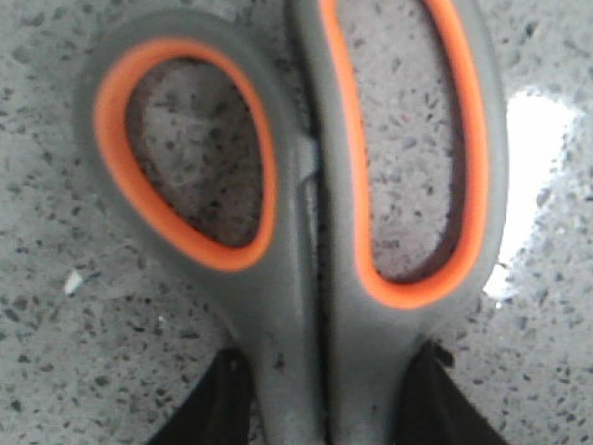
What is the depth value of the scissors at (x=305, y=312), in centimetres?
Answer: Looks like 10.5 centimetres.
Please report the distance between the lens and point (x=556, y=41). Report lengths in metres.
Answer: 0.113 metres, roughly.
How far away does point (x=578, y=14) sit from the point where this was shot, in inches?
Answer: Close to 4.4 inches.
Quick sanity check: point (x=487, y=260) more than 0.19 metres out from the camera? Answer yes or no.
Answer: no
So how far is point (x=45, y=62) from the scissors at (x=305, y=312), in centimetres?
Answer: The distance is about 6.9 centimetres.
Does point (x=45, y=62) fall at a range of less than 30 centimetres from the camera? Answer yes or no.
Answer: yes
